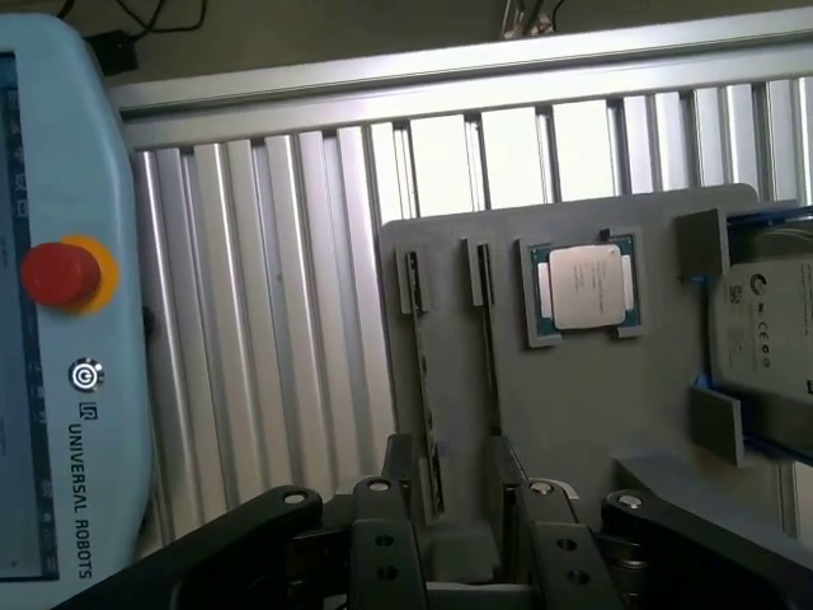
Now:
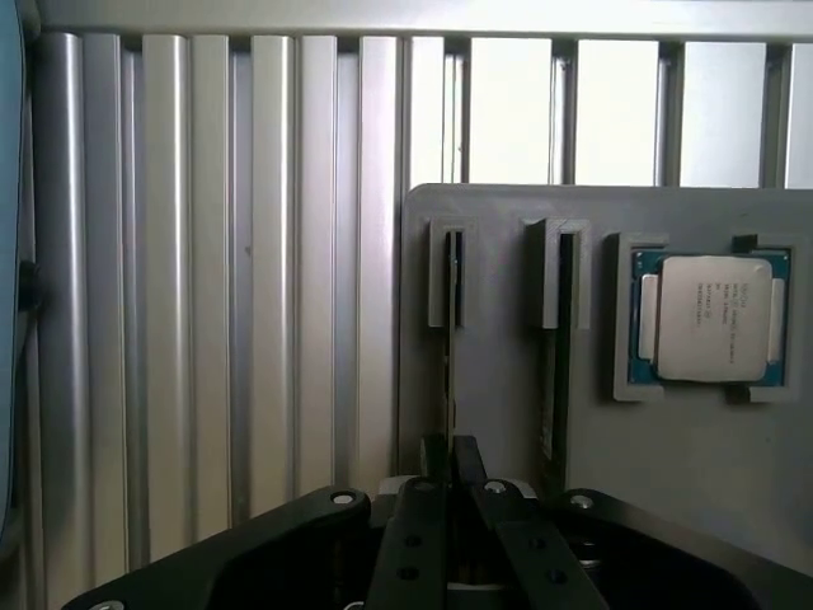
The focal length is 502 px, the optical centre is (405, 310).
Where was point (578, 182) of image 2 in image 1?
[492, 206]
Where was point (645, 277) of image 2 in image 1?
[540, 265]
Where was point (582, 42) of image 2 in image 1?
[483, 113]
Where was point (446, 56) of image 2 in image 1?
[395, 133]
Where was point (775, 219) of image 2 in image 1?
[625, 215]
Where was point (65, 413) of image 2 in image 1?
[171, 401]
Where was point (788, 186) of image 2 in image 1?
[633, 192]
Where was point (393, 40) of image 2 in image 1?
[358, 128]
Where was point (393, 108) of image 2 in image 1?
[364, 172]
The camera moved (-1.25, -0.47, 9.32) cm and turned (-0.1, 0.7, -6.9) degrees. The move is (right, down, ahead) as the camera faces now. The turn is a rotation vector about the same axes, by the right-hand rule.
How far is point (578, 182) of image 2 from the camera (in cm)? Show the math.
Same point in image 1: (492, 206)
Lens distortion: small
Corrected for the turn = (492, 206) rotated by (0.1, -0.7, 6.9) degrees = (498, 216)
Parallax in x = 498 − 578 = -80 px
Pixels from centre = 498 − 405 = 93 px
Depth = (focal length × move right − pixels from centre × move ahead) ÷ parallax = (502 × (-1.25) − 93 × 9.32) ÷ (-80) = (-627.5 − 866.76) ÷ (-80) = -1494.26 ÷ (-80) = 18.7 cm
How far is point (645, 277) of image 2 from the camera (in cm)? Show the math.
Same point in image 1: (540, 265)
Lens distortion: small
Corrected for the turn = (540, 265) rotated by (0.1, -0.7, 6.9) degrees = (538, 280)
Parallax in x = 538 − 645 = -107 px
Pixels from centre = 538 − 405 = 133 px
Depth = (focal length × move right − pixels from centre × move ahead) ÷ parallax = (502 × (-1.25) − 133 × 9.32) ÷ (-107) = (-627.5 − 1239.56) ÷ (-107) = -1867.06 ÷ (-107) = 17.4 cm
